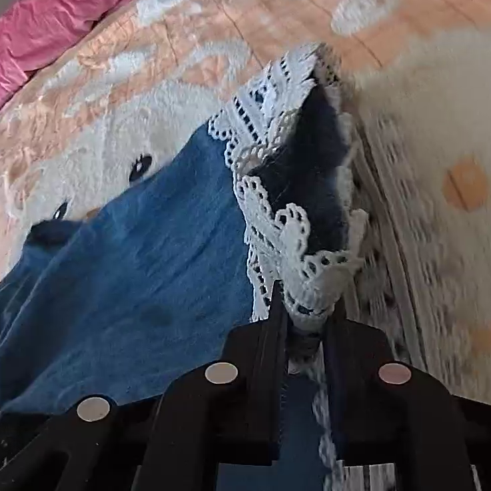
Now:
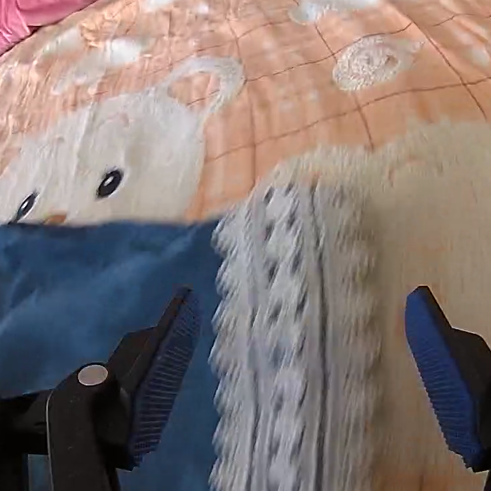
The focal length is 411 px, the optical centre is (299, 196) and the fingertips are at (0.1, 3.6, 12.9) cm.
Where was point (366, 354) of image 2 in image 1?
[424, 216]
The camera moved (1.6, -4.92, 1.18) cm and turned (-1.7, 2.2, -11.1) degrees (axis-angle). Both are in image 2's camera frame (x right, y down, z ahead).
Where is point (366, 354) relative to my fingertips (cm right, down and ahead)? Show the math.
Same point in image 1: (424, 216)
Lens distortion: large, but it has little effect on this depth
Corrected for the turn = (424, 216) rotated by (1.7, -2.2, 11.1) degrees = (402, 226)
Shift in y = 226 - 354 = -128 px
Pixels from centre = 226 - 196 = 30 px
Depth = (focal length × move down - pixels from centre × move ahead) / shift = (411 × (-4.92) - 30 × 1.18) / (-128) = (-2022.12 - 35.4) / (-128) = -2057.52 / (-128) = 16.1 cm
Right of the camera ≈ 2.8 cm
Down from the camera ≈ 6.6 cm
From the fingertips = (right, down, depth) - fingertips = (2.8, 6.6, 16.1) - (0.1, 3.6, 12.9) = (2.7, 3.0, 3.2) cm
Between the fingers? no
